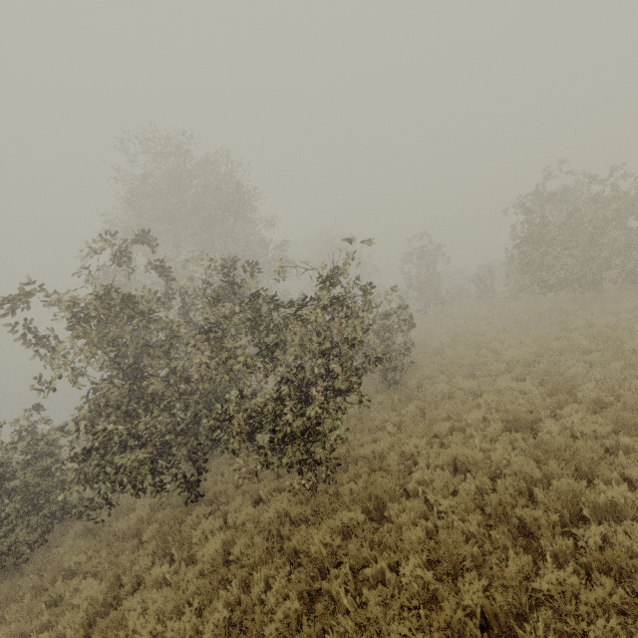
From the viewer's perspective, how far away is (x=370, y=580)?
5031 mm

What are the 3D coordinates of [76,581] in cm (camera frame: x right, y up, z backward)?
(-548, -593, -720)

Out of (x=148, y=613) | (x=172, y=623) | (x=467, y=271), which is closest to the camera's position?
(x=172, y=623)

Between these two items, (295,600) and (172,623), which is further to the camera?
(172,623)

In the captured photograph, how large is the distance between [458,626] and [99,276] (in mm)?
20909

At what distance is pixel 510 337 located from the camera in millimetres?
14648

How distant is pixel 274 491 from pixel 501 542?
18.0 ft

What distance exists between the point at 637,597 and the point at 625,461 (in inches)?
95.8

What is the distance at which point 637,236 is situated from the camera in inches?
581

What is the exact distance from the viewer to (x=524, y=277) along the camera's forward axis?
69.4 ft

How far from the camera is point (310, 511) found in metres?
6.58

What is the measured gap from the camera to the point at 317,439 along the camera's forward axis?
708cm

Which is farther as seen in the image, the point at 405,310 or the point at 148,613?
the point at 405,310

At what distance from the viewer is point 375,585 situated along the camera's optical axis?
5.04 metres

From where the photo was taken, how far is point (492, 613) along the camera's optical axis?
3914mm

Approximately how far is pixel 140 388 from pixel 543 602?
9.18m

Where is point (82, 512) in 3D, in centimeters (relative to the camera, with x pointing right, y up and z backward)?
(-612, -501, -824)

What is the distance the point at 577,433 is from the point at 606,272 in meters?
13.0

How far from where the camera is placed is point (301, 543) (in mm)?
5688

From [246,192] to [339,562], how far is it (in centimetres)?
2123

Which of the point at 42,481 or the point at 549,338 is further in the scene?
the point at 549,338

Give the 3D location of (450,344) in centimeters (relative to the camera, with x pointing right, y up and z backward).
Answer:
(676, -131, -1645)

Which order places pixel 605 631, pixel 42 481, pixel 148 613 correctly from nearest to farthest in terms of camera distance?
pixel 605 631, pixel 148 613, pixel 42 481
